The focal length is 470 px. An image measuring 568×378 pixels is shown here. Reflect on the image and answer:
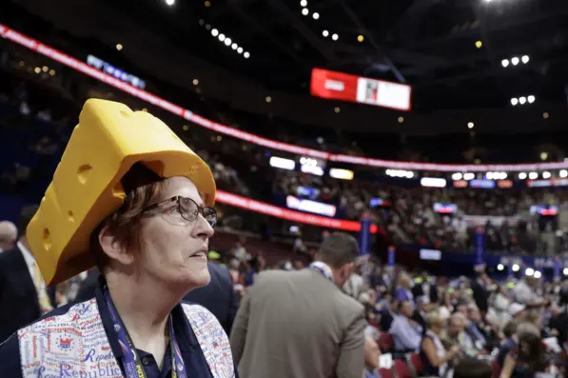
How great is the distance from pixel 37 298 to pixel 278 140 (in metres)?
25.8

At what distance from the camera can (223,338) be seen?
4.23 feet

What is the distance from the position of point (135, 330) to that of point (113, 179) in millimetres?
377

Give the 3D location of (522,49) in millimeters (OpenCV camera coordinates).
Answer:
(10772, -6308, 21372)

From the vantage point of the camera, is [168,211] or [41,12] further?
[41,12]

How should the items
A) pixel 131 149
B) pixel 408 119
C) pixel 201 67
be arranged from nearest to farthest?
pixel 131 149
pixel 201 67
pixel 408 119

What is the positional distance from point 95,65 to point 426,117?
21130mm

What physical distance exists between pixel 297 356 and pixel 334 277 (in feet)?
1.71

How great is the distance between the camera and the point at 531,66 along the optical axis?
23.1 m

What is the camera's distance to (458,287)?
13.5 meters

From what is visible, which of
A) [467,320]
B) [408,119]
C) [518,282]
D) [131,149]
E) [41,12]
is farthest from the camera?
[408,119]

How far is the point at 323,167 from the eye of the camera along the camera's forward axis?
29.4 metres

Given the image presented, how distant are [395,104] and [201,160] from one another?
26704mm

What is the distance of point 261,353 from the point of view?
8.58ft

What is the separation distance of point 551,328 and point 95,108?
932cm

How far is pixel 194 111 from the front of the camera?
23917 mm

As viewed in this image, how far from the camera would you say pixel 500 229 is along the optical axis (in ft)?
78.7

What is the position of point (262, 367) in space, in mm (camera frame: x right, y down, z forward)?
(-120, 979, 2599)

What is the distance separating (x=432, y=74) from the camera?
1057 inches

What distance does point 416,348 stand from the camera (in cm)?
600

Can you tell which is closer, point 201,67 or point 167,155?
point 167,155

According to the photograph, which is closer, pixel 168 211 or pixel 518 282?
pixel 168 211

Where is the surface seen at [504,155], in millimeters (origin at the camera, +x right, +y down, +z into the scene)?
(13977, -2108, 29958)
